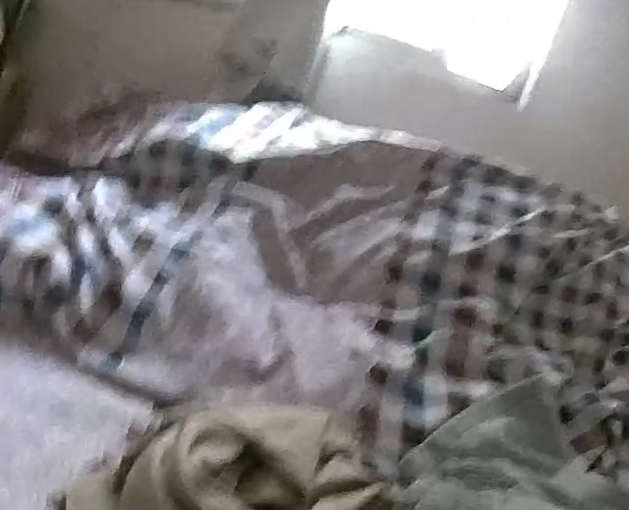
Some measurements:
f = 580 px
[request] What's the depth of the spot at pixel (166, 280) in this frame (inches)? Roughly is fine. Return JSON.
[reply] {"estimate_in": 22}
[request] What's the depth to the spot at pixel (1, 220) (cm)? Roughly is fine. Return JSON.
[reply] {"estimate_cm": 57}
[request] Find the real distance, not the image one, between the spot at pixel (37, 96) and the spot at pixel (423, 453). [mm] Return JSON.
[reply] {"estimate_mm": 1257}
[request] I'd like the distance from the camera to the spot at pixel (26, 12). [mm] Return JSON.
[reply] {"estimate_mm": 1268}
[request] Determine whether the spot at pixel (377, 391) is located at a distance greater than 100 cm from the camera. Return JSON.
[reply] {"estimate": false}
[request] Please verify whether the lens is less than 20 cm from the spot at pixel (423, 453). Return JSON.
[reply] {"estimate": false}
